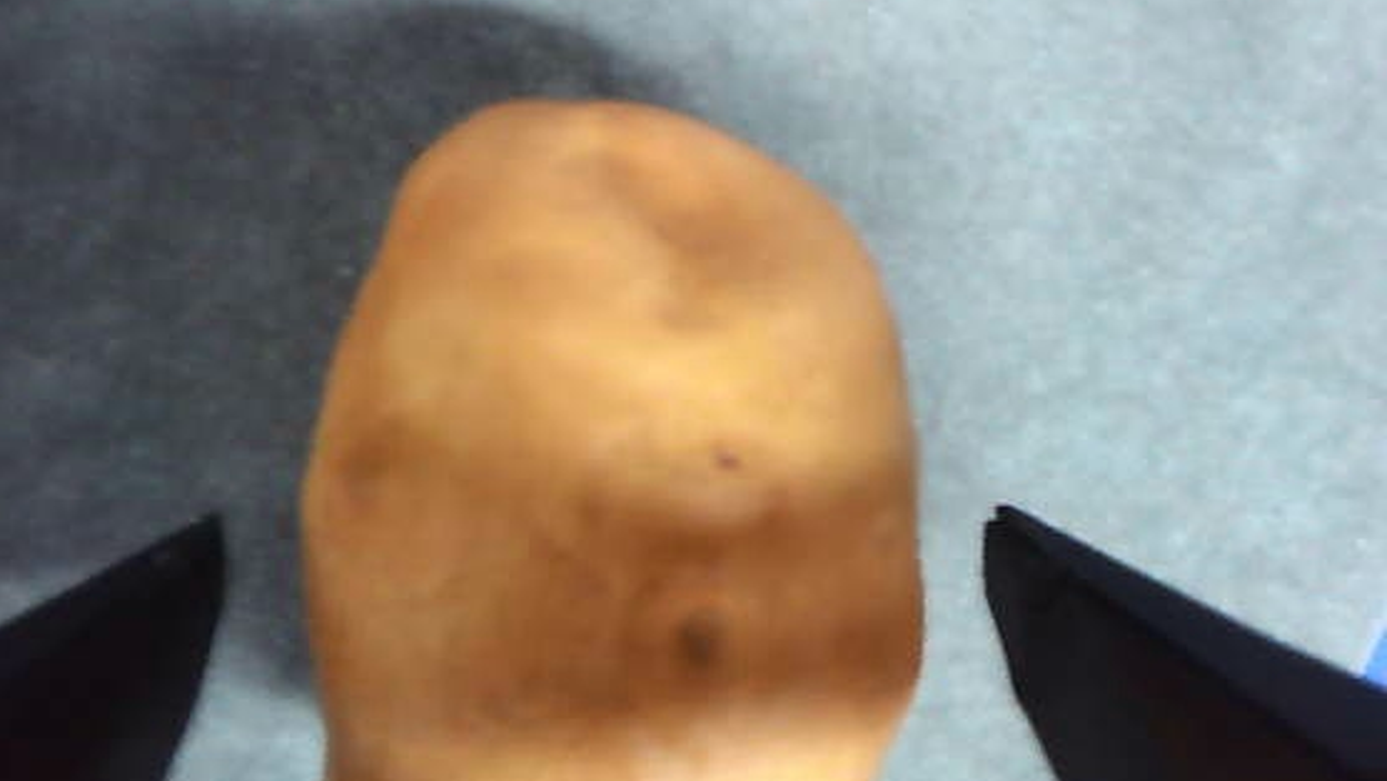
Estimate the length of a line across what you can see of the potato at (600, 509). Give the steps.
Real size: about 5.8 cm
Endpoints: (300, 509), (916, 509)
Size in pixels = 916 - 300 = 616 px
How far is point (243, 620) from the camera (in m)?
0.148
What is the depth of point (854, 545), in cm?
10.0
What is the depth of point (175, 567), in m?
0.115
